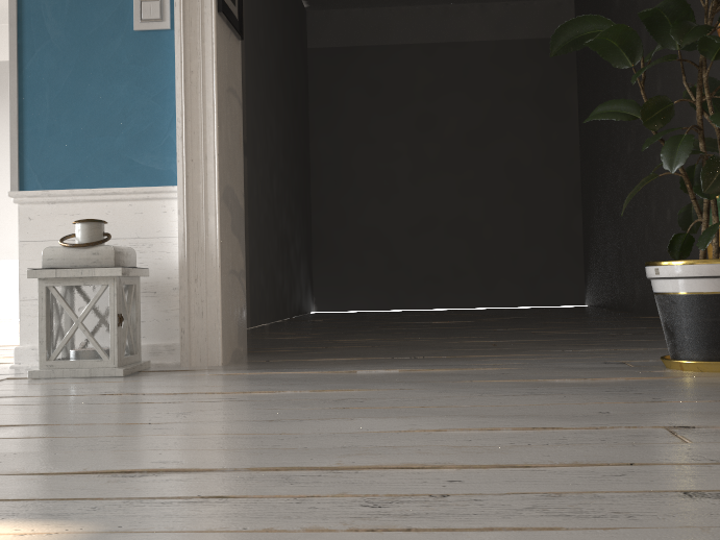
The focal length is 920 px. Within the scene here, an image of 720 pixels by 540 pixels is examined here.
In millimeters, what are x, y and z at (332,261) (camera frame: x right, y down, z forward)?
(-266, -88, 9066)

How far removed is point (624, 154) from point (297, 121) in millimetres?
2924

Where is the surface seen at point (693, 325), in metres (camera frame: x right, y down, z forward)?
(0.88, 0.15, 2.43)

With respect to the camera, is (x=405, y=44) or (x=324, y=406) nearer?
(x=324, y=406)

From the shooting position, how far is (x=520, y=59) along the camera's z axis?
29.4 ft

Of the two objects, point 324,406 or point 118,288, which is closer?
point 324,406

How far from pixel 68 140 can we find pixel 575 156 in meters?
6.60

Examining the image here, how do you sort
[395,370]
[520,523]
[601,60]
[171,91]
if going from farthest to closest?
[601,60] → [171,91] → [395,370] → [520,523]

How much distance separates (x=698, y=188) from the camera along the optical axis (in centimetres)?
249

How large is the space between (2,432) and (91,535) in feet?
2.78

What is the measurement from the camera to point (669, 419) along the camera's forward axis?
1.62 metres

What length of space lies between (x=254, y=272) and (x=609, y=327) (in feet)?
7.76

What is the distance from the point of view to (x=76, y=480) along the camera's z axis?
125 cm

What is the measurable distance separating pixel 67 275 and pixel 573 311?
17.6 ft

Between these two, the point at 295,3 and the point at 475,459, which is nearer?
the point at 475,459

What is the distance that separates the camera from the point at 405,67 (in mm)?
9043

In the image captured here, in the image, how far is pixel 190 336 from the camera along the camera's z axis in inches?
119

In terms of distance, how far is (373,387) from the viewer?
2.27 m

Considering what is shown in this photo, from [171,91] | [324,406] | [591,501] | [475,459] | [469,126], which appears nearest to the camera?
[591,501]

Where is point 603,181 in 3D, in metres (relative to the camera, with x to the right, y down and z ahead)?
(2.06, -0.74, 7.74)

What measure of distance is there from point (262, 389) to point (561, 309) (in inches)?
239

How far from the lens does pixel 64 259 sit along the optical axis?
9.08ft

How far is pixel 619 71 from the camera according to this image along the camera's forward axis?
22.9 feet
